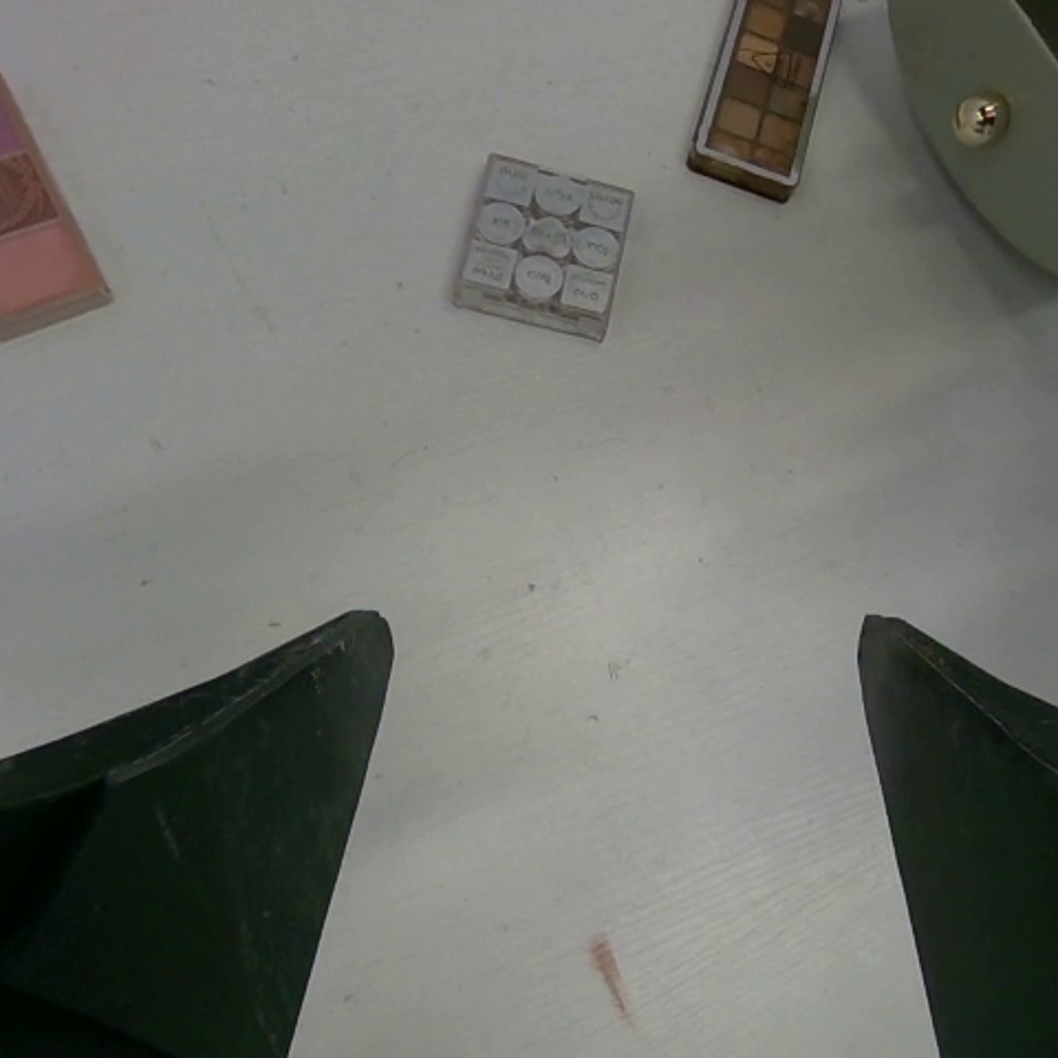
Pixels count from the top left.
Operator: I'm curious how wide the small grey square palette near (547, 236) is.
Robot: 63 mm
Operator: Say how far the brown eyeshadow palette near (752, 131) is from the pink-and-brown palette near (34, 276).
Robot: 306 mm
